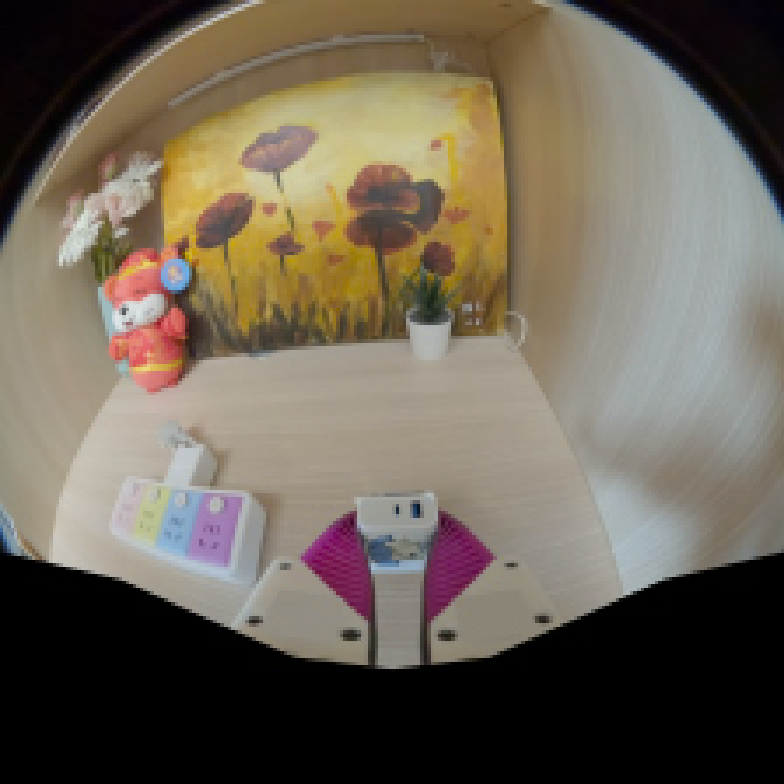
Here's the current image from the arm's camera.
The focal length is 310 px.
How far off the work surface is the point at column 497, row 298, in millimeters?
57 mm
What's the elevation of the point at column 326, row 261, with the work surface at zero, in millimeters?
122 mm
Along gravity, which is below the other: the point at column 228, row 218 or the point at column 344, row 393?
the point at column 344, row 393
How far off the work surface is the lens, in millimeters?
238 mm
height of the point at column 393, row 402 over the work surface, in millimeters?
0 mm
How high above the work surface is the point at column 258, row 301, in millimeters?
83 mm
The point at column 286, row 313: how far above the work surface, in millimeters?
59 mm
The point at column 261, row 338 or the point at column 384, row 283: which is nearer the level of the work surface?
the point at column 261, row 338
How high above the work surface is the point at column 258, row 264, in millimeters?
134 mm
